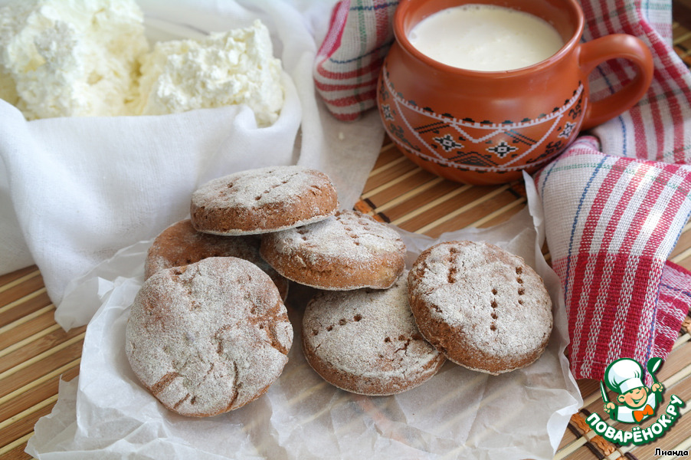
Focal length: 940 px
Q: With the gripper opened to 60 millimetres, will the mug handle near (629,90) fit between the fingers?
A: yep
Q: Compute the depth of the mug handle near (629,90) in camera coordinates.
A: 0.509 metres
